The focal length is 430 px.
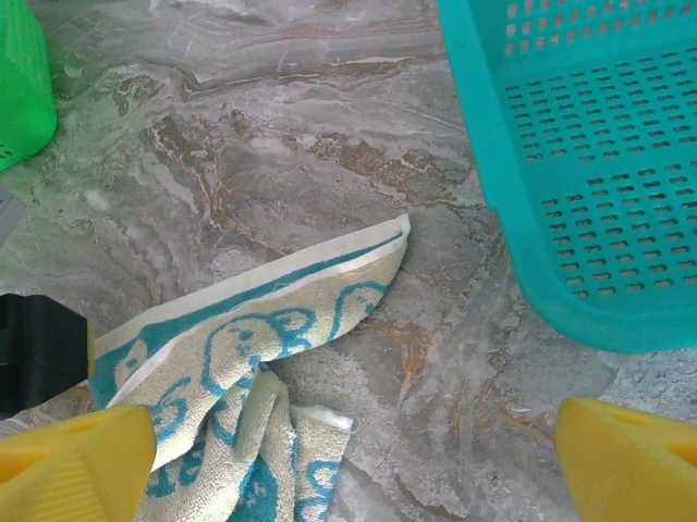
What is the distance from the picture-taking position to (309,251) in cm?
29.4

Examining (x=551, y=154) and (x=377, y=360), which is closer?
(x=377, y=360)

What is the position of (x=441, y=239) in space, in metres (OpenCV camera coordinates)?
(0.060, -0.014, 0.280)

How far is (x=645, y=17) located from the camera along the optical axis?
0.947ft

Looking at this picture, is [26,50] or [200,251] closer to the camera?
[200,251]

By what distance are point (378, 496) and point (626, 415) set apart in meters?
0.18

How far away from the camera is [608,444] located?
0.08 meters

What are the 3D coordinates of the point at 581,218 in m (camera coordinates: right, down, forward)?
(0.143, -0.027, 0.262)

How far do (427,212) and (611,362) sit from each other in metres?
0.14

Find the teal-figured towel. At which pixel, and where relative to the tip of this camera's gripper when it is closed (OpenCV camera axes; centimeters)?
(239, 348), offset (-5.6, 0.8, 11.7)

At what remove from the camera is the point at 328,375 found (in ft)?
0.86

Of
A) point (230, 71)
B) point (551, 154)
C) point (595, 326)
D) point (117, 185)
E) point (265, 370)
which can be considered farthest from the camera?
point (230, 71)

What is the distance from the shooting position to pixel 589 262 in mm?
254

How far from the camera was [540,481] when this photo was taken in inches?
8.52

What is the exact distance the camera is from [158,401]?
8.39 inches

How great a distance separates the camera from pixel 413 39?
1.170ft

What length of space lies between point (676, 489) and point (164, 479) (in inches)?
8.35

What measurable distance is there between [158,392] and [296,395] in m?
0.08
